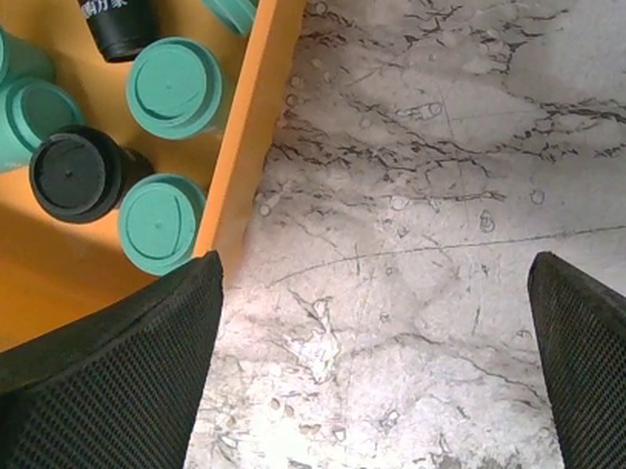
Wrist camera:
The front-to-back separation from the spot at pixel column 51, row 415 back to the spot at pixel column 203, row 429 is 193 millimetres.
In this image, the depth of the spot at pixel column 603, row 232 is roughly 224 millimetres.
From the spot at pixel column 596, row 462 to the spot at pixel column 203, row 429 it is 202 millimetres.
